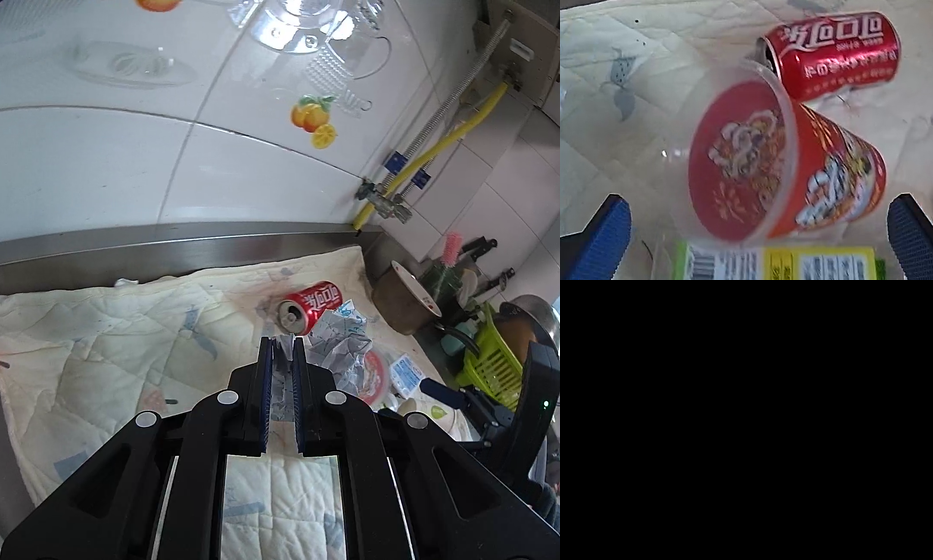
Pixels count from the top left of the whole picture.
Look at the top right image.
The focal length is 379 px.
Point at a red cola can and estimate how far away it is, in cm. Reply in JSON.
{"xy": [834, 53], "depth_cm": 27.9}
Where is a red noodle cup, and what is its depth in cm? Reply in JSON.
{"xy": [788, 166], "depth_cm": 15.2}
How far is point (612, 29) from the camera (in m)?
0.312
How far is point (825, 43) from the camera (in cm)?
27.9
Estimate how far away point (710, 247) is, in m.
0.169
